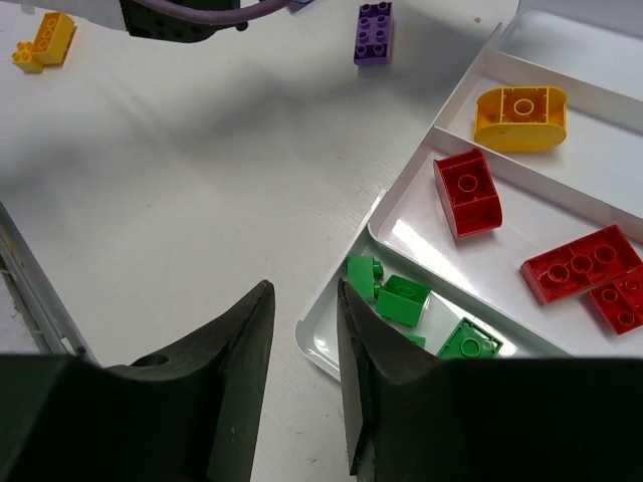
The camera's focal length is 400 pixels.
Does the green lego at pixel [403, 296] measure under 2 cm across? Yes or no?
Answer: no
Direction check: does moving the purple lego at pixel [374, 37] to the white tray at pixel [561, 195] mean going left or right in the image?
Answer: right
relative to the green lego at pixel [403, 296], is the white tray at pixel [561, 195] left or right in the picture?
Answer: right
